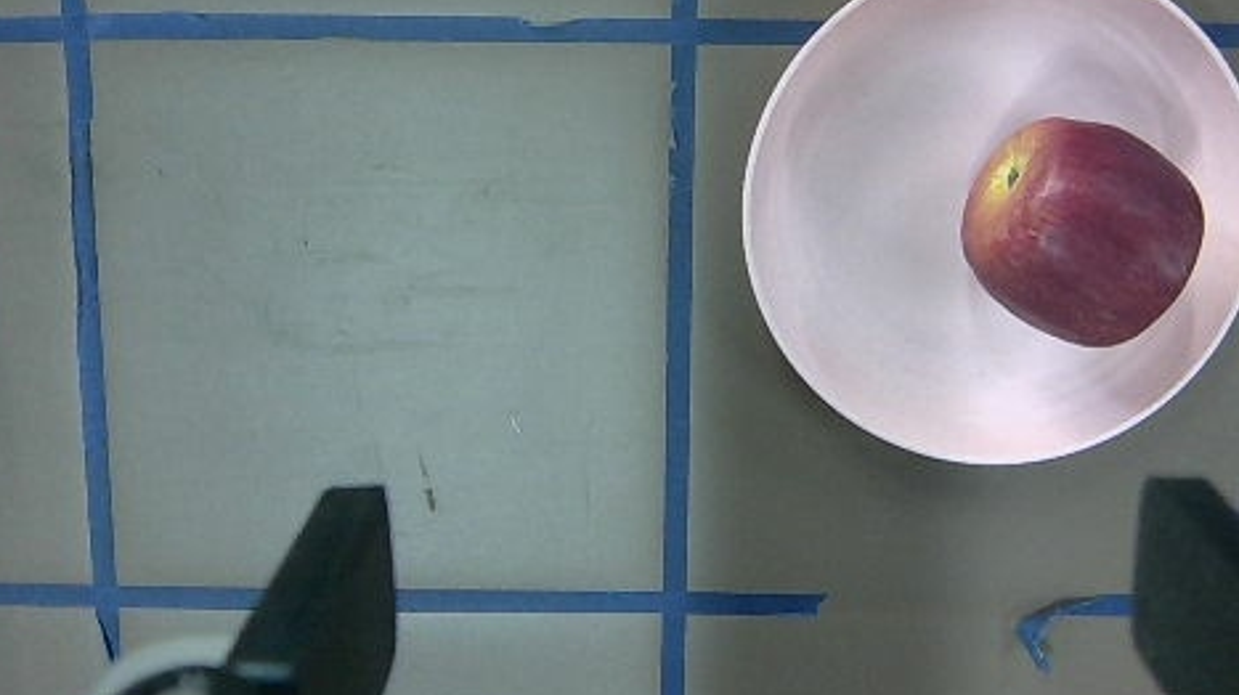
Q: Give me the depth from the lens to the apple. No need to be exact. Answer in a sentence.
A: Its depth is about 416 mm.
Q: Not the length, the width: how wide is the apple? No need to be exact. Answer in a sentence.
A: My estimate is 80 mm.
